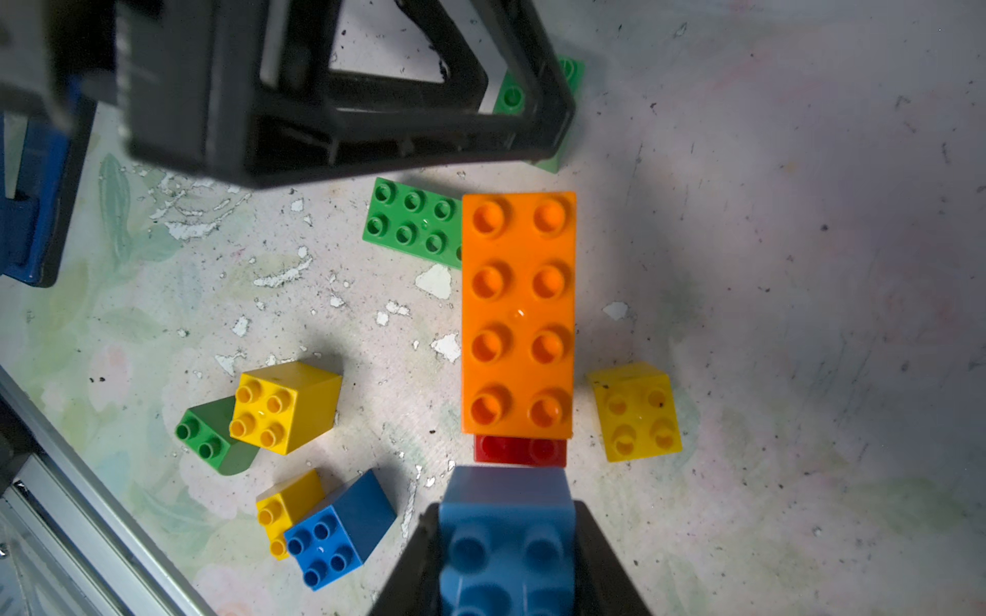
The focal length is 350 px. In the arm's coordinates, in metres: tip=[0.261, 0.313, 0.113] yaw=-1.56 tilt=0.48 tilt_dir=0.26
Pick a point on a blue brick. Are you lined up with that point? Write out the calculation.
Blue brick: pixel (507, 539)
Spot straight below the gripper: (500, 517)
Error right in the image ≈ 0.003 m
Error up in the image ≈ 0.004 m
Image right, in the arm's axes = (cos(yaw), sin(yaw)) = (cos(-1.56), sin(-1.56)) = (0.011, -1.000)
Image up, in the arm's axes = (-sin(yaw), cos(yaw)) = (1.000, 0.011)
Move = error right * image right + error up * image up = 0.003 * (0.011, -1.000) + 0.004 * (1.000, 0.011) = (0.004, -0.003) m
Target = tip + move = (0.261, 0.313) + (0.004, -0.003) = (0.265, 0.310) m
Length of the move = sqrt(0.004^2 + (-0.003)^2) = 0.005 m
Lined up (within 0.02 m)? 0.005 < 0.02, so yes
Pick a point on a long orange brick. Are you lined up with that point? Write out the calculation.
Long orange brick: pixel (517, 314)
Spot straight below the gripper: (500, 517)
Error right in the image ≈ 0.005 m
Error up in the image ≈ 0.052 m
Image right, in the arm's axes = (cos(yaw), sin(yaw)) = (cos(-1.56), sin(-1.56)) = (0.011, -1.000)
Image up, in the arm's axes = (-sin(yaw), cos(yaw)) = (1.000, 0.011)
Move = error right * image right + error up * image up = 0.005 * (0.011, -1.000) + 0.052 * (1.000, 0.011) = (0.052, -0.004) m
Target = tip + move = (0.261, 0.313) + (0.052, -0.004) = (0.313, 0.309) m
Length of the move = sqrt(0.052^2 + (-0.004)^2) = 0.052 m
Lined up (within 0.02 m)? 0.052 >= 0.02, so no
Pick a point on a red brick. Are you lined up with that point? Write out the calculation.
Red brick: pixel (519, 451)
Spot straight below the gripper: (500, 517)
Error right in the image ≈ 0.004 m
Error up in the image ≈ 0.013 m
Image right, in the arm's axes = (cos(yaw), sin(yaw)) = (cos(-1.56), sin(-1.56)) = (0.011, -1.000)
Image up, in the arm's axes = (-sin(yaw), cos(yaw)) = (1.000, 0.011)
Move = error right * image right + error up * image up = 0.004 * (0.011, -1.000) + 0.013 * (1.000, 0.011) = (0.013, -0.004) m
Target = tip + move = (0.261, 0.313) + (0.013, -0.004) = (0.274, 0.309) m
Length of the move = sqrt(0.013^2 + (-0.004)^2) = 0.014 m
Lined up (within 0.02 m)? 0.014 < 0.02, so yes
